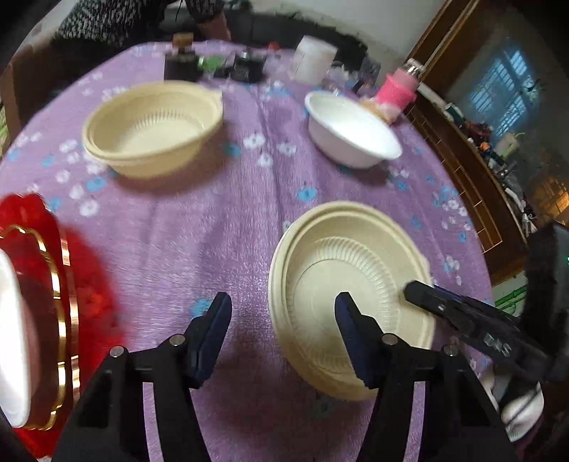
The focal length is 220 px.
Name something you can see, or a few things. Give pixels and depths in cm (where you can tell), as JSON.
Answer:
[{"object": "beige bowl", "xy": [152, 127], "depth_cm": 19.7}, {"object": "red plate", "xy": [39, 248]}, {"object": "white bowl", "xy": [352, 131], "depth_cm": 30.5}]

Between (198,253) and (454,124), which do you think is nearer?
(198,253)

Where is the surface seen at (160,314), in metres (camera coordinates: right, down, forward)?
(-0.083, 0.050, 0.125)

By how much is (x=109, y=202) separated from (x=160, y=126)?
0.114m

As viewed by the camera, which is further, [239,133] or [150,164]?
[239,133]

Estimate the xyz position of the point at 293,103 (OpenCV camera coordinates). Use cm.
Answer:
(1.6, -22.2, 30.8)

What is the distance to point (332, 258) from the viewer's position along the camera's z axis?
0.184 m

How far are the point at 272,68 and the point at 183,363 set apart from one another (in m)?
0.532

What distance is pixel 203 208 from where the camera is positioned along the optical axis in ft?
0.575

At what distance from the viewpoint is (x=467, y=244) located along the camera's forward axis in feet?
1.015

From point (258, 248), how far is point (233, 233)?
2.3 cm

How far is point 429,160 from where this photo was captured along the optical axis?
407 millimetres

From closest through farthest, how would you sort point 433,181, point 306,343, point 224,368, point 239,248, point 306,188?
1. point 224,368
2. point 306,343
3. point 239,248
4. point 306,188
5. point 433,181

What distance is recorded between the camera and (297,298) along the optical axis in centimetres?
16.1

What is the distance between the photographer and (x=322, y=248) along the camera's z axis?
178 mm

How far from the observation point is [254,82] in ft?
1.049

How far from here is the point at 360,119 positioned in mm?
297

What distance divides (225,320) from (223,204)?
0.109 m
